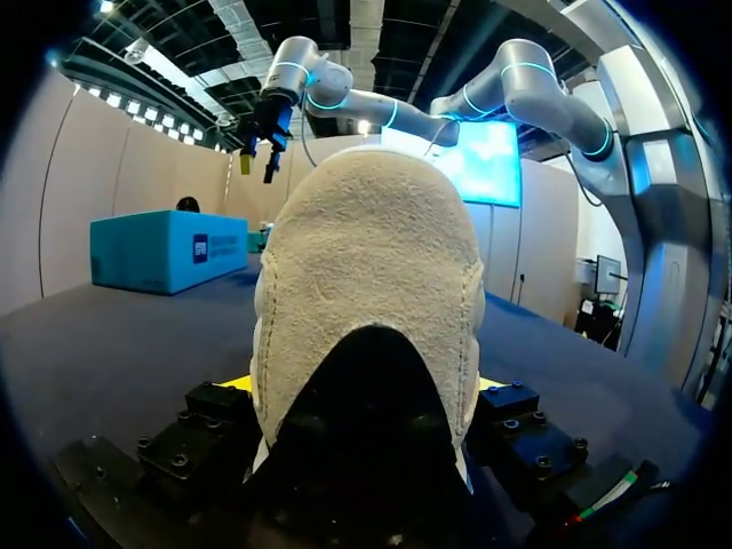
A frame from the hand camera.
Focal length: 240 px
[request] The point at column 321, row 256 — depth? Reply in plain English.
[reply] Its depth is about 0.05 metres.
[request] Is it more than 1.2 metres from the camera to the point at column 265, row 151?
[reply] yes
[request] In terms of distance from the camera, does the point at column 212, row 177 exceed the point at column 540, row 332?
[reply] yes
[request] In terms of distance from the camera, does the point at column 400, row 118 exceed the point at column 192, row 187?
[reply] no
